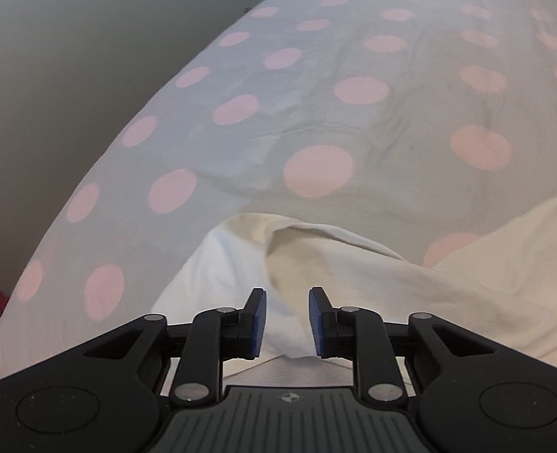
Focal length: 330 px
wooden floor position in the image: not in view
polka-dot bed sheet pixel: (376, 99)
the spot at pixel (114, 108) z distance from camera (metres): 1.259
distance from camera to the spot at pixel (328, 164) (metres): 0.346
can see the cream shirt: yes
